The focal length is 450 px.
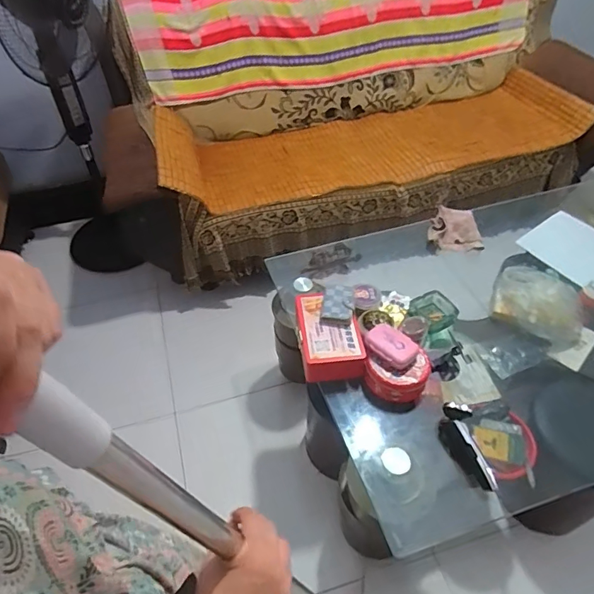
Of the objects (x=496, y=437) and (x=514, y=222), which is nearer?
(x=496, y=437)

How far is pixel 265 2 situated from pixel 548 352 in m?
1.47

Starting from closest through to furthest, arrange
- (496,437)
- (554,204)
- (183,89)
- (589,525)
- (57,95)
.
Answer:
(496,437) → (589,525) → (57,95) → (183,89) → (554,204)

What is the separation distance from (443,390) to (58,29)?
143.6 centimetres

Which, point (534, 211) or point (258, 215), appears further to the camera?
point (534, 211)

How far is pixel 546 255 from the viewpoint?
1.44 m

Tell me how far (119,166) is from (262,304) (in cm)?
71.2

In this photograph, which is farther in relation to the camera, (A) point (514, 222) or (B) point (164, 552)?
(A) point (514, 222)

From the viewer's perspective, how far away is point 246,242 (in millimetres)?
1595

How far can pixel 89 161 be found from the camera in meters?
1.69

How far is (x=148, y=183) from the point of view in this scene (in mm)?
1404

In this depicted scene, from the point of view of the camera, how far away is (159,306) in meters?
1.77

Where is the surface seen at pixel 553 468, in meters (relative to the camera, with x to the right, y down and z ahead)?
(0.584, 0.392, 1.075)

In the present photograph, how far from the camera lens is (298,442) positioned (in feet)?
4.62

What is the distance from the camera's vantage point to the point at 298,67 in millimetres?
1749

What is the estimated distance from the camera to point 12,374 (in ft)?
0.59

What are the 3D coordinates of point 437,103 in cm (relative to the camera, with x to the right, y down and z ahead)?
(60.5, -84.1, 196.9)

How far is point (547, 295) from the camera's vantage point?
4.120 feet

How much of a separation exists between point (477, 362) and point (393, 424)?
0.41 metres

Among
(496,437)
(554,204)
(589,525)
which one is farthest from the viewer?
(554,204)

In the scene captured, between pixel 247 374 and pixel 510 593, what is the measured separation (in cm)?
96.5

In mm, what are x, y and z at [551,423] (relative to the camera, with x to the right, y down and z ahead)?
(601, 299, 1112)

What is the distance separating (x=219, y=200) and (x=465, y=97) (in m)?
1.24
